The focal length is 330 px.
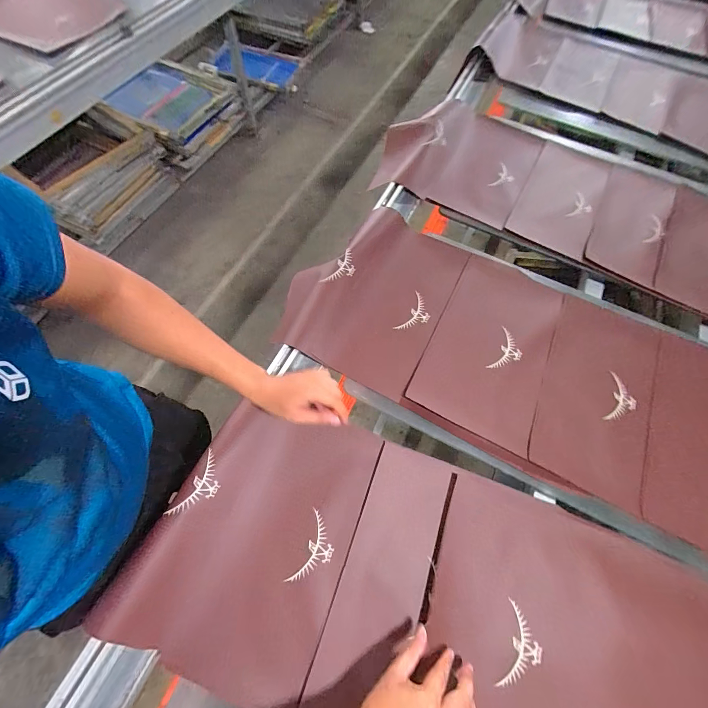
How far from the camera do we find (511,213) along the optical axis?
2.519 feet

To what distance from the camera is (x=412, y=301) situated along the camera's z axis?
684 mm

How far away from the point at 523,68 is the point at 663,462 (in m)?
1.124

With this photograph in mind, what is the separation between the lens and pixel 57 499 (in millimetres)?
261

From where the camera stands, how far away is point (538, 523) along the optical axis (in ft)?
1.724

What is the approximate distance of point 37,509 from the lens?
9.78 inches

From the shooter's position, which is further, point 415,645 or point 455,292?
point 455,292

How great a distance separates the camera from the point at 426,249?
727 millimetres

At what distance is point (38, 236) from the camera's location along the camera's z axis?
10.61 inches

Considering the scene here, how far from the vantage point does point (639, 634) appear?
0.485 m

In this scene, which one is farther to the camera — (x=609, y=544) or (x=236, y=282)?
(x=236, y=282)

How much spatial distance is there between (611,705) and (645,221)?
2.997 feet

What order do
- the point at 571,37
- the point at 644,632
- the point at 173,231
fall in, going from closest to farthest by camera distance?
the point at 644,632 → the point at 571,37 → the point at 173,231

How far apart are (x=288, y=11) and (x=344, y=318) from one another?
192.0cm

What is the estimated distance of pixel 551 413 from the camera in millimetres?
600

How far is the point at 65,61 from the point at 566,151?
1403 mm

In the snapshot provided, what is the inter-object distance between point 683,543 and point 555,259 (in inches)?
22.22

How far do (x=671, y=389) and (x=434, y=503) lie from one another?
508 millimetres

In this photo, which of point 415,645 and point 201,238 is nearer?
point 415,645

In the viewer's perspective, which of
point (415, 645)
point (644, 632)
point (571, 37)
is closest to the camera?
point (415, 645)

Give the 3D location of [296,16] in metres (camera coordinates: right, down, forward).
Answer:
(-0.295, -1.722, 1.681)

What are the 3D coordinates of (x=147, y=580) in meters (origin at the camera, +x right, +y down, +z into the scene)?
(-0.280, 0.308, 0.447)

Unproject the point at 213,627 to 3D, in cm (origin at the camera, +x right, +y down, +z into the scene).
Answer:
(-19.3, 37.5, 45.1)
